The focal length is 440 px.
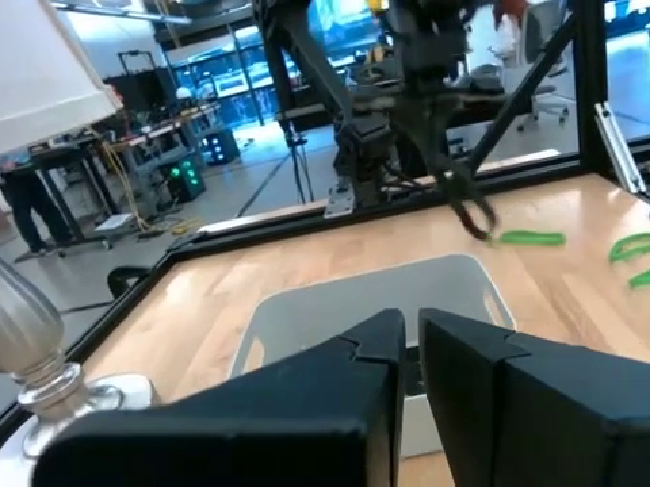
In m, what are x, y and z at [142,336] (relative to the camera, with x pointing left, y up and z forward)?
(0.224, -0.115, 0.561)

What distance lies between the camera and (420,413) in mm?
272

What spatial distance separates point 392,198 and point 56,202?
12.464ft

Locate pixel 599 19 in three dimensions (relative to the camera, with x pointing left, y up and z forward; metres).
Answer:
(-0.371, 0.304, 0.560)

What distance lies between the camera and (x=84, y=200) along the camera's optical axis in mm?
3907

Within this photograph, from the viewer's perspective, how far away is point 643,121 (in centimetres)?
265.5

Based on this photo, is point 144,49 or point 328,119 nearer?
point 328,119

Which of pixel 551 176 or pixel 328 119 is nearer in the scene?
pixel 551 176

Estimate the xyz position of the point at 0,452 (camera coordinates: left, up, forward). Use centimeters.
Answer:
(25.9, -16.8, 37.3)

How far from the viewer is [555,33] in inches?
23.09

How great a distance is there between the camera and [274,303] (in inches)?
15.12

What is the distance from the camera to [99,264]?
131.18 inches

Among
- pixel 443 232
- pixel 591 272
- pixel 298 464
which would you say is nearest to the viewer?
pixel 298 464

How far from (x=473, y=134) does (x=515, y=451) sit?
1.138 metres

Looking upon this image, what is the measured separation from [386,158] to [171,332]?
41.1cm

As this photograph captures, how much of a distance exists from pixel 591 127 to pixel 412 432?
55.8 centimetres

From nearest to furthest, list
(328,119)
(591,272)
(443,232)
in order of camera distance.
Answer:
(591,272) → (443,232) → (328,119)

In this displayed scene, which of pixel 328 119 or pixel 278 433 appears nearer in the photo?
pixel 278 433

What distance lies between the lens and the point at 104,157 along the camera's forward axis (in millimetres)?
3785

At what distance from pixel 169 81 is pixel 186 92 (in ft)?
0.796

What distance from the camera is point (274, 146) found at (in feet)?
14.903

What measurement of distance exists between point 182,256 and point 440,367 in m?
0.733

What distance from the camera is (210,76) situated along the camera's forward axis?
14.222ft
